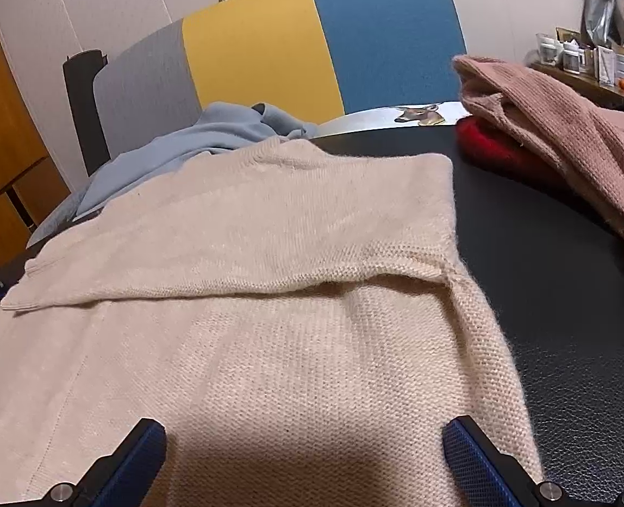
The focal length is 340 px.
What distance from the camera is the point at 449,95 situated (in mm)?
783

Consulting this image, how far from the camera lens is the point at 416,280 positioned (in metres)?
0.17

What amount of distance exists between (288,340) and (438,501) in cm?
10.1

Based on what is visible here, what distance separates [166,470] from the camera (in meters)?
0.11

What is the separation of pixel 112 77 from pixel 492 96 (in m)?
1.10

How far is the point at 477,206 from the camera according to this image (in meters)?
0.24

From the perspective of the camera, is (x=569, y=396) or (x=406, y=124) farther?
(x=406, y=124)

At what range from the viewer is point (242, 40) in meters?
0.77

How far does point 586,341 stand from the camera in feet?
0.42

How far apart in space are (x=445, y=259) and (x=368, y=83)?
2.584 ft

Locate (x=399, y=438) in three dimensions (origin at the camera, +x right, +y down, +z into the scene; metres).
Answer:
(0.034, 0.068, 0.108)

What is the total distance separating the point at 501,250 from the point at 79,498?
0.24 meters

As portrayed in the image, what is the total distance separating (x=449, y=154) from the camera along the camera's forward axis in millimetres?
318

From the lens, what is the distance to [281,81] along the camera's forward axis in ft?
2.67

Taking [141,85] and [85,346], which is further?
[141,85]

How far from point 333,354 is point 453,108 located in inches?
27.61

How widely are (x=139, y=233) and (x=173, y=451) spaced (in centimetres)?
22.0

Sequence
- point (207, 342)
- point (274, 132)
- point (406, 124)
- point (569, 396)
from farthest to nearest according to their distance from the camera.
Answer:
point (274, 132) → point (406, 124) → point (207, 342) → point (569, 396)

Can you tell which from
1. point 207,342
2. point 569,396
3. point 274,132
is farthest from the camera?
point 274,132

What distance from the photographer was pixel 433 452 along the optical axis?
0.328ft

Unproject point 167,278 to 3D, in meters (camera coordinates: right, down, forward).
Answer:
(-0.099, 0.014, 0.214)

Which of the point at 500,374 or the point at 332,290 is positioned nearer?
the point at 500,374

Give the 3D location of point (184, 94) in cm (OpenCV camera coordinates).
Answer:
(-35.6, -47.7, 84.5)
